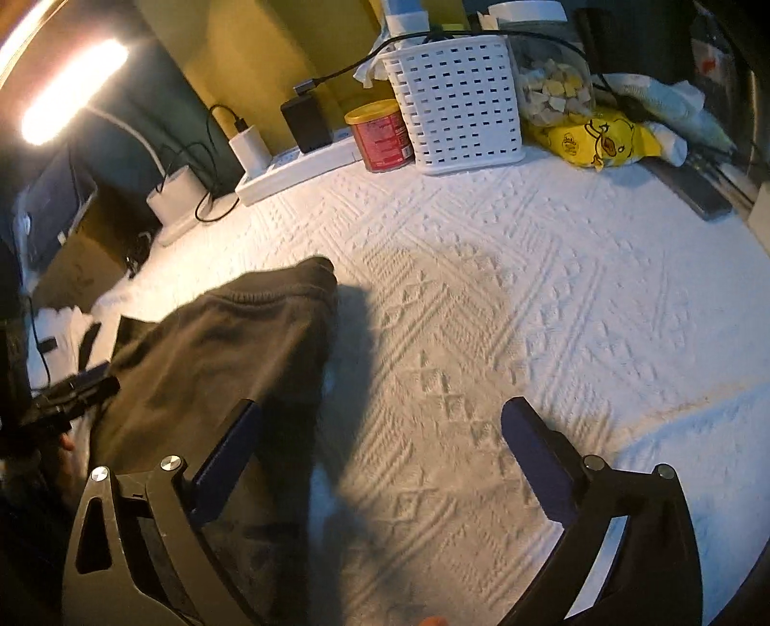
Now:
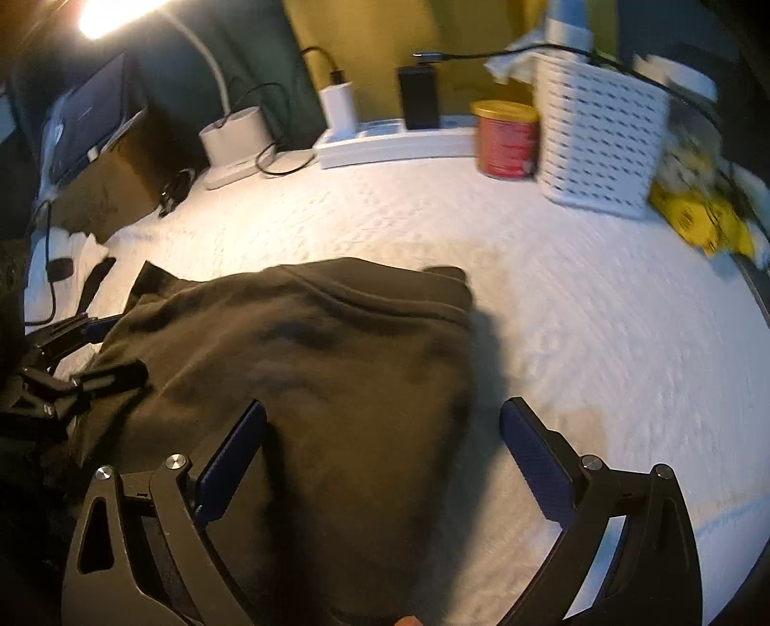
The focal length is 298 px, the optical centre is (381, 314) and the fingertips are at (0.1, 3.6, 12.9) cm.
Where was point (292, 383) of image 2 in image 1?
[220, 370]
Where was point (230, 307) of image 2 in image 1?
[179, 331]
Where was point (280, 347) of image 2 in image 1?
[209, 347]
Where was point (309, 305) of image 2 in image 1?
[222, 312]
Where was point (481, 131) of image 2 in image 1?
[356, 136]
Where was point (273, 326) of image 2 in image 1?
[203, 334]
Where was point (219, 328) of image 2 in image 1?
[174, 347]
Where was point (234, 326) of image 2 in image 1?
[181, 343]
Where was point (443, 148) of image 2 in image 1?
[339, 159]
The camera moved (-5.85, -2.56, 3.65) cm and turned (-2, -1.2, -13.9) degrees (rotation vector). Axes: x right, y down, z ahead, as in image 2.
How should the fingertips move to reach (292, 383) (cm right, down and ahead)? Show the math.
Match in image 1: (220, 370)
Lens distortion: too large to triangulate
Depth ≈ 11.8 cm
Right of the camera ≈ -3.7 cm
Down from the camera ≈ 2.9 cm
Offset = (right, down, depth) - fingertips = (-3.7, 2.9, 11.8) - (0.1, 3.6, 12.9) = (-3.8, -0.7, -1.1) cm
Between the fingers? maybe
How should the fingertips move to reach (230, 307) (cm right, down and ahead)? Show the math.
Match in image 1: (179, 331)
Lens distortion: too large to triangulate
Depth ≈ 14.3 cm
Right of the camera ≈ -8.0 cm
Down from the camera ≈ -0.3 cm
Offset = (right, down, depth) - fingertips = (-8.0, -0.3, 14.3) - (0.1, 3.6, 12.9) = (-8.1, -3.9, 1.4) cm
Between the fingers? no
